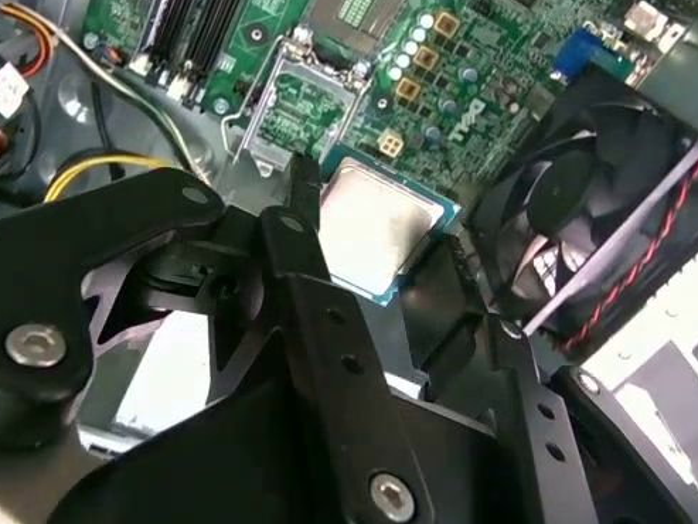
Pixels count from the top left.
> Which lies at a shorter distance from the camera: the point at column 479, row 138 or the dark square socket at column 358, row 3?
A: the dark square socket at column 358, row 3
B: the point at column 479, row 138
A
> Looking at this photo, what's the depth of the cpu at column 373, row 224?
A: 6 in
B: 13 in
A
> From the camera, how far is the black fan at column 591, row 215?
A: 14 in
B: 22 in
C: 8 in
C
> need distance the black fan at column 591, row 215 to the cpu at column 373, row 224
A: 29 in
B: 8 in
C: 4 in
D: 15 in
C
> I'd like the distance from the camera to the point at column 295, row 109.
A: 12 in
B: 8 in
A
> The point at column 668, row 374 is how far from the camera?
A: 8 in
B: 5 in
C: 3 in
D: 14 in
D
